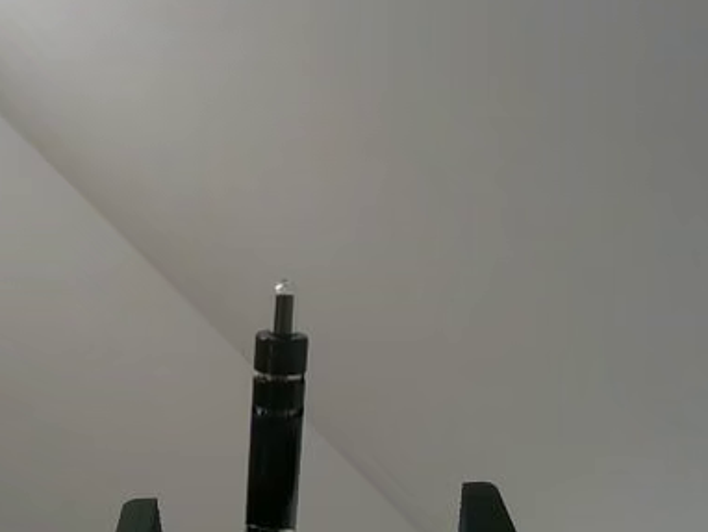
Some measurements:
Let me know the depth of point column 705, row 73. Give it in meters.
0.265 m

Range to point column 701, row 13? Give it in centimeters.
25.3 cm

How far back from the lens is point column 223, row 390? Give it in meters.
0.868 m

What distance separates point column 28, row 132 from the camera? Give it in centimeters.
87.4 cm

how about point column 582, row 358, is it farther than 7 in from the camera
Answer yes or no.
yes

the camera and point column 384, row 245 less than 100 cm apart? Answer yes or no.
yes

